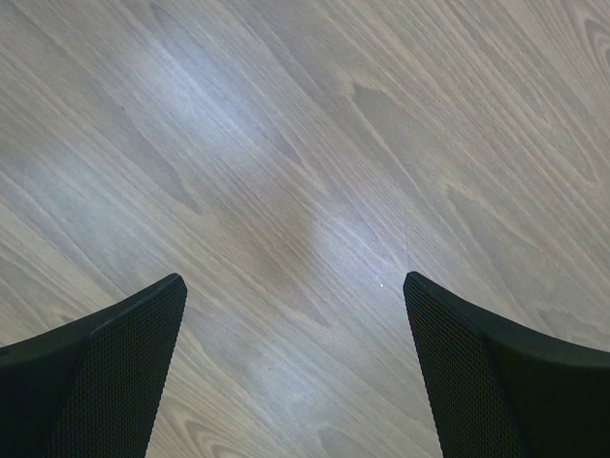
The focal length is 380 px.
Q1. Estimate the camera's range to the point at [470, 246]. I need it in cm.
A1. 31.1 cm

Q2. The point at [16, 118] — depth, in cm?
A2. 27.3 cm

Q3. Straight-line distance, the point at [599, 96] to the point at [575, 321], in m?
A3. 0.189 m

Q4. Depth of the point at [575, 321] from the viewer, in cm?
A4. 32.6 cm

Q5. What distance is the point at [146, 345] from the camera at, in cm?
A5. 11.5 cm

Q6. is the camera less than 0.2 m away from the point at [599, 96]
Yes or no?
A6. No

